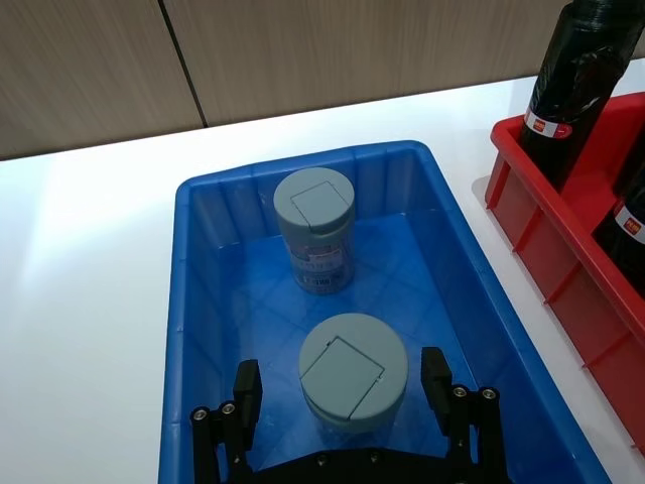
Q: does the blue box at pixel (303, 164) sit closer to the lens than the point at (71, 170) does
Yes or no?
A: Yes.
Q: the depth at the point at (340, 439) in cm? A rough figure will do.
A: ~23 centimetres.
Q: Estimate the distance between the camera and the point at (161, 232). Use cm. A rough figure will do.
A: ~34 centimetres.
Q: Find the depth of the point at (594, 98). Use cm. A rough figure will do.
A: ~22 centimetres.
Q: The point at (328, 99) nearer to the lens than the point at (546, 231)? Yes or no?
A: No.
